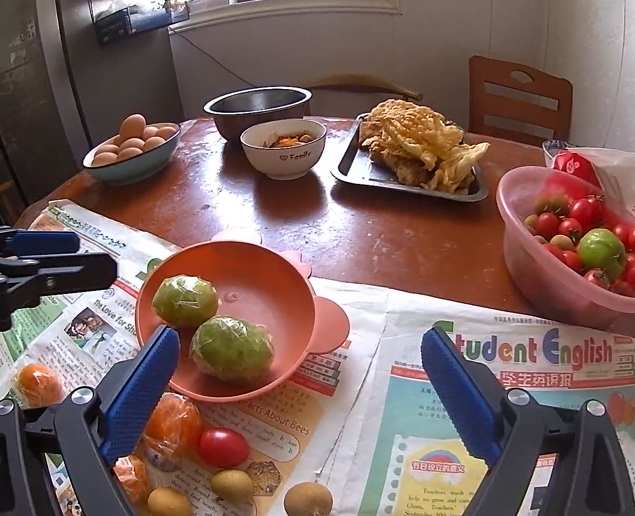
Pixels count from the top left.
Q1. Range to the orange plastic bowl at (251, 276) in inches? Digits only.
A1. 10.7

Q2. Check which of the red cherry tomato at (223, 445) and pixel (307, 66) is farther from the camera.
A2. pixel (307, 66)

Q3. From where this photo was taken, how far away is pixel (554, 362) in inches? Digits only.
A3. 7.5

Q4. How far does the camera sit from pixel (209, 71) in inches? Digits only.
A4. 42.0

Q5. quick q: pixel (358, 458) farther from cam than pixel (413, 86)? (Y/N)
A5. N.

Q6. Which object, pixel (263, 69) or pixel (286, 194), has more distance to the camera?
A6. pixel (263, 69)

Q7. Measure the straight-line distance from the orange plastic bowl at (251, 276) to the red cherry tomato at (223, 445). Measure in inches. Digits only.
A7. 5.9

